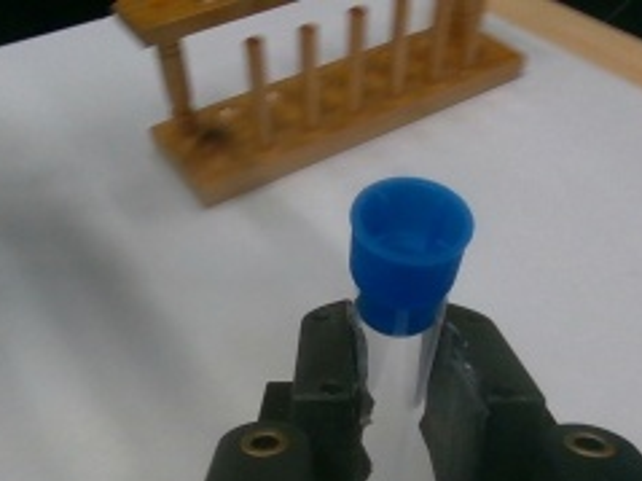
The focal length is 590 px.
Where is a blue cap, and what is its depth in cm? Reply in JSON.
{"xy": [412, 253], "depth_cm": 7.0}
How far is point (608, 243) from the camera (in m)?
0.30
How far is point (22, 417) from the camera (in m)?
0.23
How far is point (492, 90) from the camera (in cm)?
38.5
